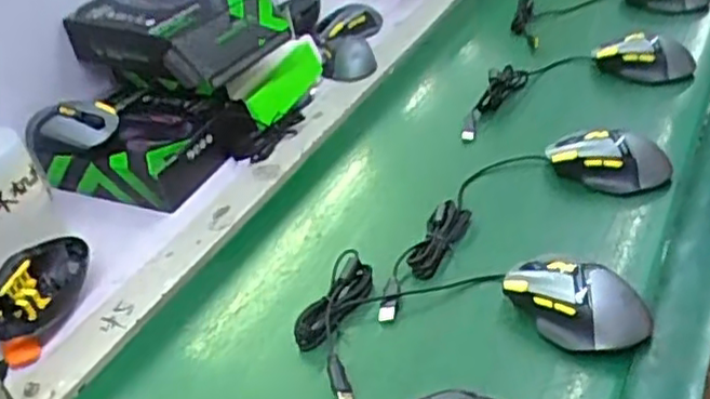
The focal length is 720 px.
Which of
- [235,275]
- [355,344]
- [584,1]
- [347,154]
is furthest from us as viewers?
[584,1]

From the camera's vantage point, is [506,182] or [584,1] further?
[584,1]

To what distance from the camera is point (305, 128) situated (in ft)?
2.844

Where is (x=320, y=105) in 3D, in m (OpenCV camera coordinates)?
(-0.044, -0.119, 0.918)

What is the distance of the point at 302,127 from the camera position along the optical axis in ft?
2.838

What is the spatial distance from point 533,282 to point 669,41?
1.583ft

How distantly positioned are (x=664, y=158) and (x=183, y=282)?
1.605 ft

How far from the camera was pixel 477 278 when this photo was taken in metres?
0.628

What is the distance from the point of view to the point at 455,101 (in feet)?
3.561

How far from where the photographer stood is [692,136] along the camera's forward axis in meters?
0.754

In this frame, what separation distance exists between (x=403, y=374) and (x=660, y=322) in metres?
0.209

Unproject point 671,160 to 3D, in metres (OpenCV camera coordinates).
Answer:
(0.320, -0.039, 0.721)

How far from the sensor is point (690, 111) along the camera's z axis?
0.793 m

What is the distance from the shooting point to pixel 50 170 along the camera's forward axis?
824mm

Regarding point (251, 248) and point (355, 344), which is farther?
point (251, 248)

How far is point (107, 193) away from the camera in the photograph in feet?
2.576

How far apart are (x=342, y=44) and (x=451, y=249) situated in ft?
1.509

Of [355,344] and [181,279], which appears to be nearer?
[355,344]

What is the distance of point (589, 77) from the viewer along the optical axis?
920mm

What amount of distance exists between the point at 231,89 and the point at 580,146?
0.396m

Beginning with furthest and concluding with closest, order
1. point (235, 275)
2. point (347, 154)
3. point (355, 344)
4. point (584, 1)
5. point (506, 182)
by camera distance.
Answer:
point (584, 1) → point (347, 154) → point (506, 182) → point (235, 275) → point (355, 344)

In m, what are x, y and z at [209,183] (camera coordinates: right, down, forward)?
(-0.156, -0.017, 0.780)

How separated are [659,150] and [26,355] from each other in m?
0.629
